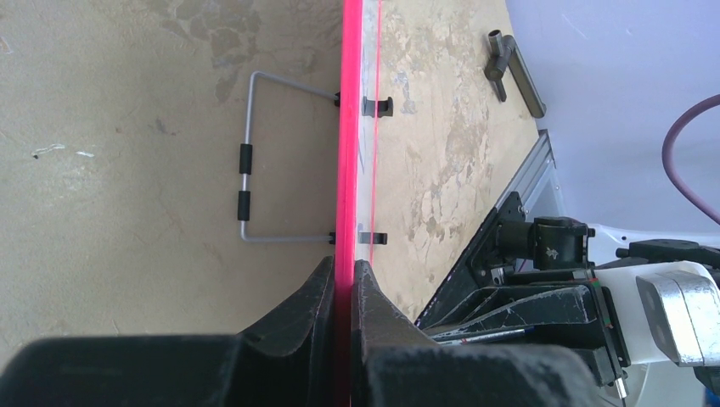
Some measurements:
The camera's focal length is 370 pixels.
The Euclidean distance from the surface at x=379, y=248 to the surface at x=605, y=337 measures 10.5 inches.
From the viewpoint of this photo, the surface at x=603, y=199 is 31.7 inches away.
The camera is separated from the surface at x=464, y=254 by 22.8 inches.
